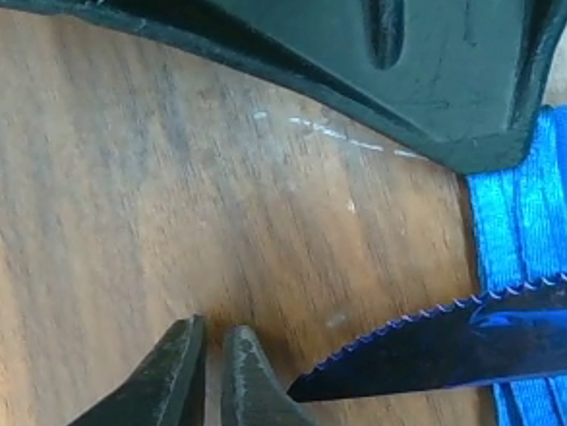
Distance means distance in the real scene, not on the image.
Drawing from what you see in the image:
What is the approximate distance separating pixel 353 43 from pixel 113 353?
0.287 ft

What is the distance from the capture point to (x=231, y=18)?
0.319 ft

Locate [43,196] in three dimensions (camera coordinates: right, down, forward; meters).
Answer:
(-0.050, -0.003, 0.155)

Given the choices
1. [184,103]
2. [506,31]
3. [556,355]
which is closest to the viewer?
[506,31]

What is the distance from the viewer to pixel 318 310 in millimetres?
148

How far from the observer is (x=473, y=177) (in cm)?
13.4

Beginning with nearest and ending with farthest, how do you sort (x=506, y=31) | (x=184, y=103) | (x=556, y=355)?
(x=506, y=31)
(x=556, y=355)
(x=184, y=103)

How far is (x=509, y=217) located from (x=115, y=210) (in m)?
0.08

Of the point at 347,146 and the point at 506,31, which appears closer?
the point at 506,31

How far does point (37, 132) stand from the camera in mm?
153

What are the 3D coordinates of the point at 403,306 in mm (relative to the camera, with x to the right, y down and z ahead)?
(23, 18, 146)

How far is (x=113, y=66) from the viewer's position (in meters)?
0.15

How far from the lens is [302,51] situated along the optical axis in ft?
0.34

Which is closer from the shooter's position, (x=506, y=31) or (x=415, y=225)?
(x=506, y=31)

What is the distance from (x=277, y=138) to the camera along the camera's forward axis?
14.5 cm

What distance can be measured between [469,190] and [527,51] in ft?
0.11

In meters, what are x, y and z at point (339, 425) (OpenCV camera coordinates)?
(0.011, 0.042, 0.151)

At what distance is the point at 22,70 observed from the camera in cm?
15.2

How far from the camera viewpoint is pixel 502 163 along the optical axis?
0.416 feet

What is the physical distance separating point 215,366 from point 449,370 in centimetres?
4.0

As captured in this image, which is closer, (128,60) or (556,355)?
(556,355)

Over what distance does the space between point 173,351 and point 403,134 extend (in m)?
0.05
